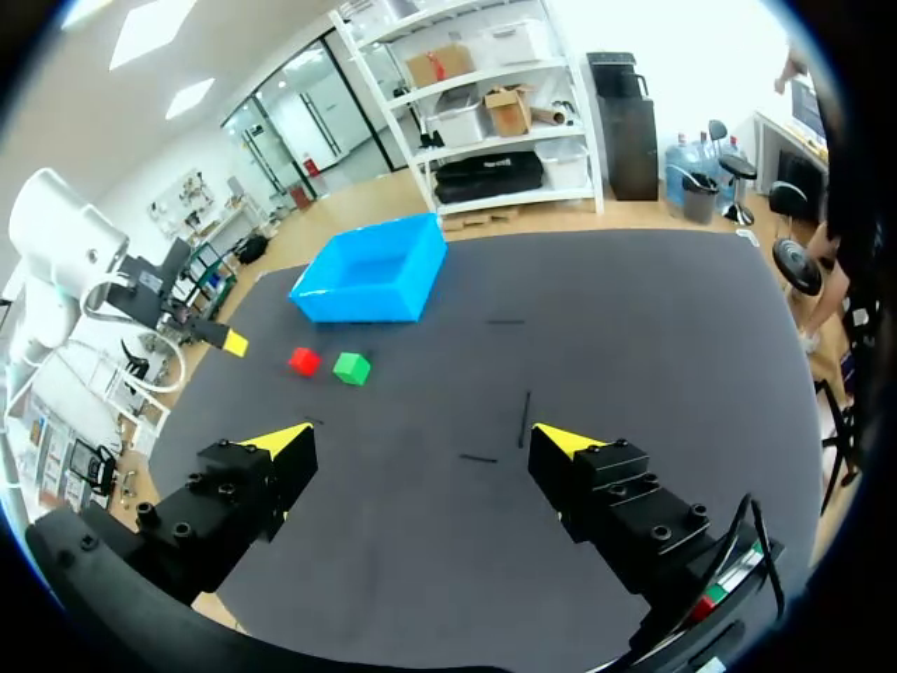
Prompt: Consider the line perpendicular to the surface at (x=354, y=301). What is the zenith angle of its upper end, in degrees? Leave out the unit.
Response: 89

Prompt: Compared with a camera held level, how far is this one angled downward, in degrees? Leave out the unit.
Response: 47

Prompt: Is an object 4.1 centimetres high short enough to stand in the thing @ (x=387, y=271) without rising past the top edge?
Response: Yes

